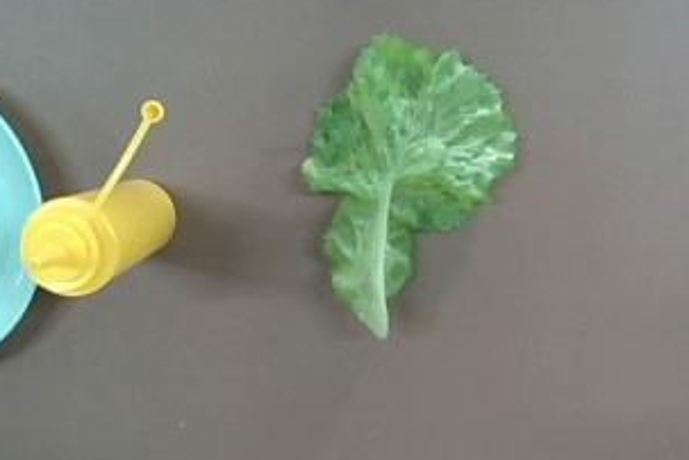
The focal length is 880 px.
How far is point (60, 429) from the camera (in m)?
0.592
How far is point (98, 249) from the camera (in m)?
0.414
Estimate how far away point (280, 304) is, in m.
0.566
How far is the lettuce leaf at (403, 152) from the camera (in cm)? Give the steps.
Physical span ≈ 14.3 cm
Opposite edges: (325, 258), (469, 64)
Apparent span = sqrt((469 - 325)^2 + (258 - 64)^2) = 242 px
Distance from the camera = focal length * physical span / apparent span = 880 * 14.3 / 242 = 52.0 cm
